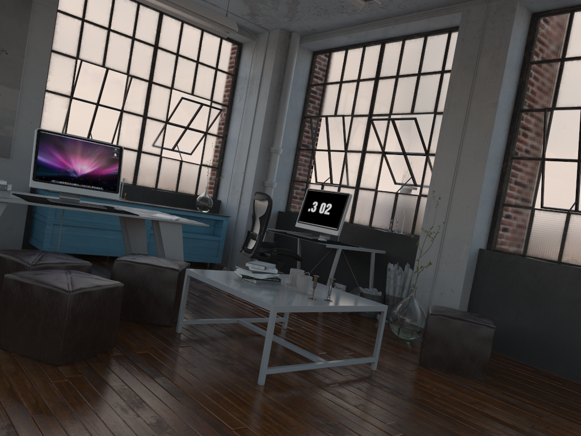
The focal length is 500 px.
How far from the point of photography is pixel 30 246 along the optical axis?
5692 millimetres

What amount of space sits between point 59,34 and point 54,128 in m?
1.05

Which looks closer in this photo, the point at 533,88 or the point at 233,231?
the point at 533,88

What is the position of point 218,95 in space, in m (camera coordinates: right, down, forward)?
(-1.02, -1.93, 7.13)

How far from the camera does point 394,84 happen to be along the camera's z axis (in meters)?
5.93

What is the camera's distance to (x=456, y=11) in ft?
16.5

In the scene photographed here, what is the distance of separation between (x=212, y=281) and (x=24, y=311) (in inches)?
41.9

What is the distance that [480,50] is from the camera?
478 cm

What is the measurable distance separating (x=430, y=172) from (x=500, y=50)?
1.37 m

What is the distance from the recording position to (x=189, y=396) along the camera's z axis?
7.97 feet

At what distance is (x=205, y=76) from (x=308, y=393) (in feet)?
17.5

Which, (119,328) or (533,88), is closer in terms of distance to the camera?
(119,328)

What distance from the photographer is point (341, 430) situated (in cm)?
235

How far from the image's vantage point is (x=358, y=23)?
5974 mm

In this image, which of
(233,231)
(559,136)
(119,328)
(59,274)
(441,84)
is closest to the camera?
(59,274)

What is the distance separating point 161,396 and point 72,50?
4875mm

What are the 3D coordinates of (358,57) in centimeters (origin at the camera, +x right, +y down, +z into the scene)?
(87, -223, 640)

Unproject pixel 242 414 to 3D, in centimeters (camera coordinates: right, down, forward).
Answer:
(-22, 84, 233)

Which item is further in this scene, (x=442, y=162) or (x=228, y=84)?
(x=228, y=84)

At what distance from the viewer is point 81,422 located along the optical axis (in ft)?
6.57

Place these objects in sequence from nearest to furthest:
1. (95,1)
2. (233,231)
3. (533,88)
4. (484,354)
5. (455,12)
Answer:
(484,354) < (533,88) < (455,12) < (95,1) < (233,231)

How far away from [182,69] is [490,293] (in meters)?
4.76

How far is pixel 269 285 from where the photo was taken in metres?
3.35
